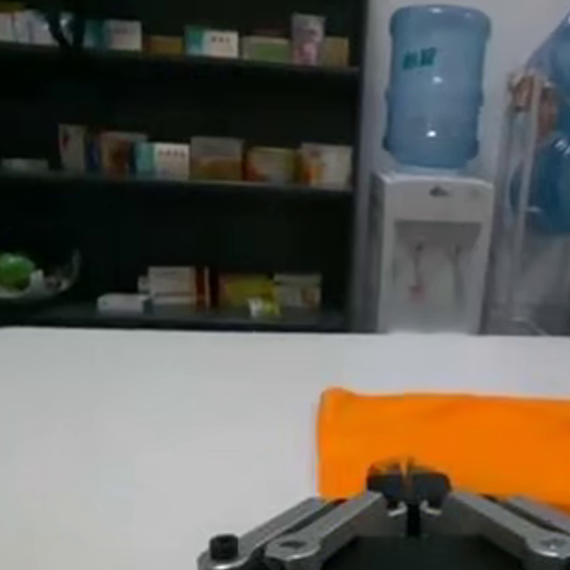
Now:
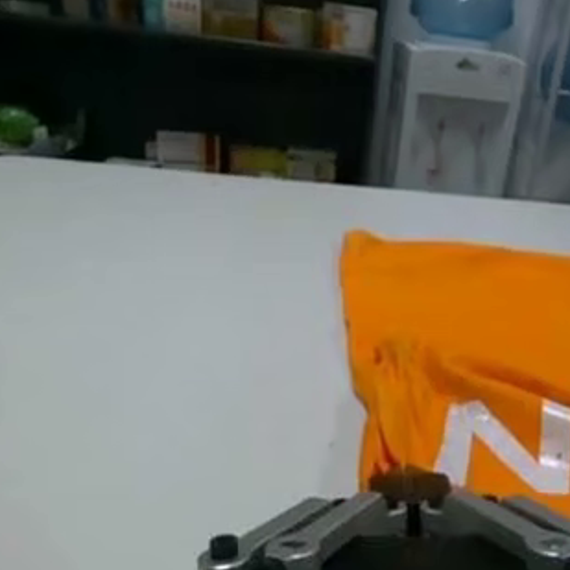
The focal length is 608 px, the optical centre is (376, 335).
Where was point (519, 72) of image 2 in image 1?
[488, 195]
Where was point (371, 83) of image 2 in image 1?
[350, 213]
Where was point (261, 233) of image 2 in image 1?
[242, 395]
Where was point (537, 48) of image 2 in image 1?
[504, 169]
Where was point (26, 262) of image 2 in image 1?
[15, 449]
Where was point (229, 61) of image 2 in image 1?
[216, 199]
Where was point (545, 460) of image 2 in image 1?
out of view
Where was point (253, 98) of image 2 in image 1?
[240, 231]
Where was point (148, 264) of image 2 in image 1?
[133, 441]
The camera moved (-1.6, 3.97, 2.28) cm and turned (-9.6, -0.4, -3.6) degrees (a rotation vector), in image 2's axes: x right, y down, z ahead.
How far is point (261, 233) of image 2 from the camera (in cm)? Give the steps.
Same point in image 1: (242, 395)
Lens distortion: small
Without the rotation = (242, 395) rotated by (9.6, 0.4, 3.6) degrees = (246, 285)
Parallax in y = 285 - 233 = 52 px
Pixels from centre = 285 - 335 = -50 px
Depth = (focal length * move down - pixels from centre * move ahead) / parallax = (608 * 3.97 - (-50) * 2.28) / 52 = (2413.76 - (-114)) / 52 = 2527.76 / 52 = 48.6 cm
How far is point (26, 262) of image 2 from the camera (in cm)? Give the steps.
Same point in image 1: (15, 449)
Lens distortion: small
Without the rotation = (15, 449) rotated by (9.6, 0.4, 3.6) degrees = (23, 323)
Parallax in y = 323 - 262 = 61 px
Pixels from centre = 323 - 335 = -12 px
Depth = (focal length * move down - pixels from centre * move ahead) / parallax = (608 * 3.97 - (-12) * 2.28) / 61 = (2413.76 - (-27.36)) / 61 = 2441.12 / 61 = 40.0 cm
